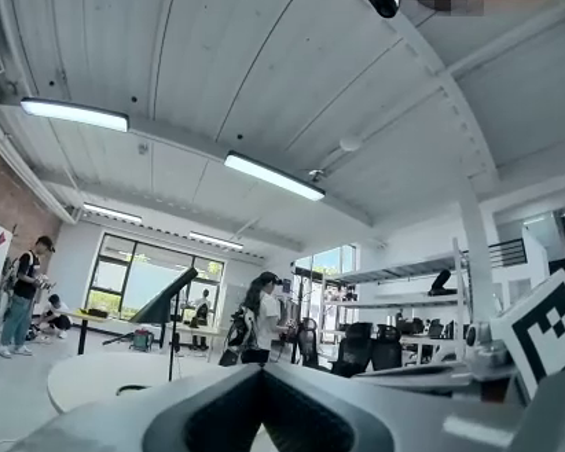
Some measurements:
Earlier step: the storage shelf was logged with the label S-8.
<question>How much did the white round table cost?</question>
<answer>Can't tell the price from a photo</answer>
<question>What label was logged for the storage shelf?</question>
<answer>S-8</answer>
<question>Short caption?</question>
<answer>People in a bright workshop, seen from a gripper camera</answer>
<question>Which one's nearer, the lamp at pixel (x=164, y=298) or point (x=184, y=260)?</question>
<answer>the lamp at pixel (x=164, y=298)</answer>
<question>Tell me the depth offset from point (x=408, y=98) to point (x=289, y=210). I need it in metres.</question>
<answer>1.73 m</answer>
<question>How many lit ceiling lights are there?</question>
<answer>Four</answer>
